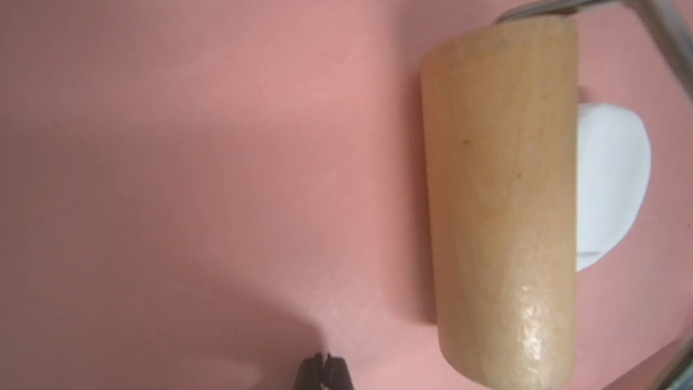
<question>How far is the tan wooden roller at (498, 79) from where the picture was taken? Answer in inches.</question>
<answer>About 3.0in.</answer>
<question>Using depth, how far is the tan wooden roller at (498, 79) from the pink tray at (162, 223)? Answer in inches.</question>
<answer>Estimated: 3.6in.</answer>
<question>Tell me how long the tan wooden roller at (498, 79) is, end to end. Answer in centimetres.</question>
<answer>Maybe 9.5cm.</answer>
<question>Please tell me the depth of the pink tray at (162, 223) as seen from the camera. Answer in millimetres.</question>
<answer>That's 76mm.</answer>
